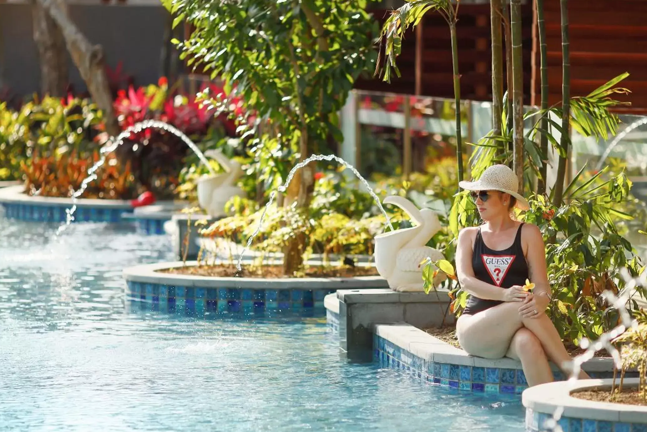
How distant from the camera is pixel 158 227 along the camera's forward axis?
2759cm

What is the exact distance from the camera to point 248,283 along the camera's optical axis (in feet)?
58.6

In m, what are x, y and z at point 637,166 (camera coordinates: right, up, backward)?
(2.12, 0.34, -16.47)

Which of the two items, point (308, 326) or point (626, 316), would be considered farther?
point (308, 326)

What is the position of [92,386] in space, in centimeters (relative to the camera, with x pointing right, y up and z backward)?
(-125, -92, -1323)

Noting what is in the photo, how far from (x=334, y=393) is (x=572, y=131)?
5.69 meters

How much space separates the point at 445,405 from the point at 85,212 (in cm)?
1774

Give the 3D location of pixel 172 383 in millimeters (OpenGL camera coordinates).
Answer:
(-830, -917, -13405)

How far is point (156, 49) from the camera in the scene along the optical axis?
44.8 meters

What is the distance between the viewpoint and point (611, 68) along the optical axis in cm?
2098

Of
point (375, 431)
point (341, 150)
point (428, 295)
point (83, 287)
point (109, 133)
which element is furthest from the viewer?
point (109, 133)

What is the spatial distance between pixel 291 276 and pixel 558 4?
3711mm

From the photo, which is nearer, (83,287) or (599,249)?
(599,249)

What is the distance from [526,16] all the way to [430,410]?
14.9 meters

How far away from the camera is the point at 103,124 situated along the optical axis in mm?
33391

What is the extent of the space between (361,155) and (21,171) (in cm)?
883

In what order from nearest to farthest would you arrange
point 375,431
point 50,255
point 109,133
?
point 375,431, point 50,255, point 109,133

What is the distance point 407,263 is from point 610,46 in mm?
6268

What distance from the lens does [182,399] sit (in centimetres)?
1269

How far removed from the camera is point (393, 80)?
32.0 metres

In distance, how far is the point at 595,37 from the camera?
2091 cm

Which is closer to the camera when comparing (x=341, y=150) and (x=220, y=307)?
(x=220, y=307)

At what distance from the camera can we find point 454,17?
14943 mm
